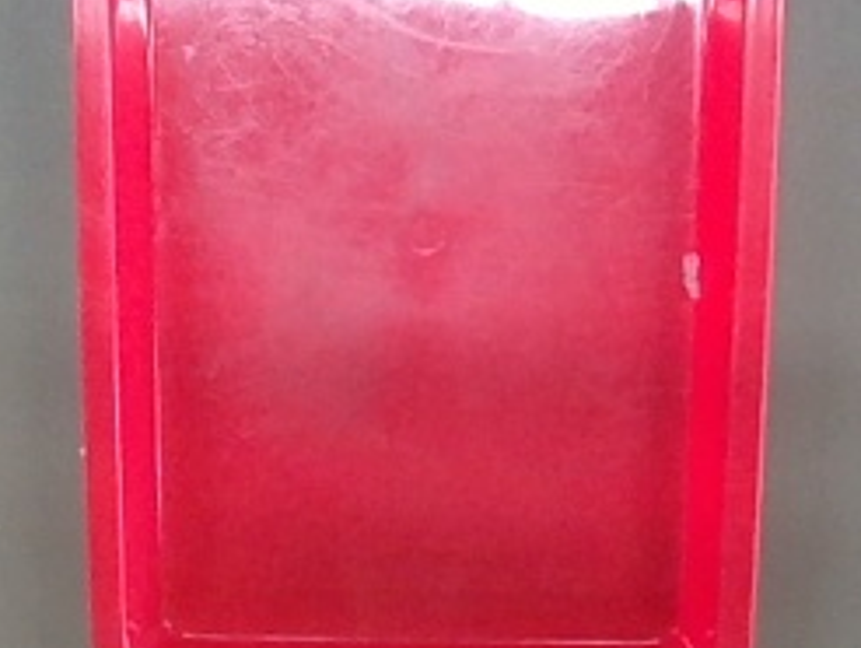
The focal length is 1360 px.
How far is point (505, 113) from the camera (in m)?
0.538
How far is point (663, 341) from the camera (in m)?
0.551
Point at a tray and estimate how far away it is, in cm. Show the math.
Position in the image: (432, 131)
Edge pixels: (82, 297), (768, 297)
Size in the image = 768 - 82 = 686 px
Actual size ≈ 26.5 cm
Distance = focal length × actual size / size in the image = 1360 × 26.5 / 686 = 52.5 cm
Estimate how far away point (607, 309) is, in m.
0.550
